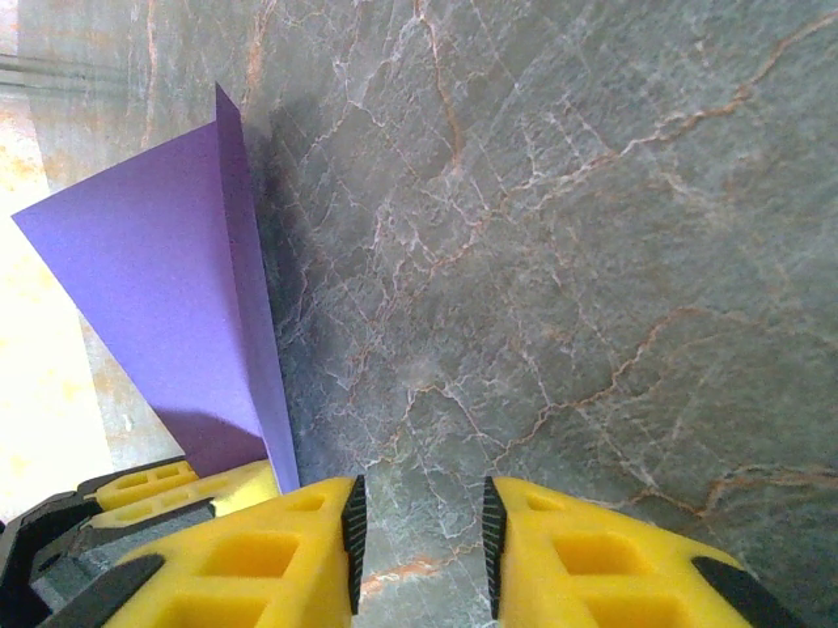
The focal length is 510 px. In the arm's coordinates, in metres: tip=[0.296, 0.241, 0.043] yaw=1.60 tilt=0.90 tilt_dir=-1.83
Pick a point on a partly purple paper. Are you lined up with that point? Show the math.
Partly purple paper: at (214, 391)
Where the gripper would land if lowered vertically: (521, 454)
Error right in the image ≈ -0.108 m
Error up in the image ≈ -0.011 m (measured parallel to the ground, though from here the point appears above the landing spot)
Image right, in the arm's axes = (cos(yaw), sin(yaw)) = (cos(1.60), sin(1.60)) = (-0.029, 1.000)
Image up, in the arm's axes = (-sin(yaw), cos(yaw)) = (-1.000, -0.029)
Move = error right * image right + error up * image up = -0.108 * (-0.029, 1.000) + (-0.011) * (-1.000, -0.029) = (0.014, -0.108) m
Goal = tip + move = (0.296, 0.241) + (0.014, -0.108) = (0.310, 0.133) m
Distance to move = sqrt(0.014^2 + (-0.108)^2) = 0.109 m
Lined up (within 0.02 m)? 0.109 >= 0.02, so no
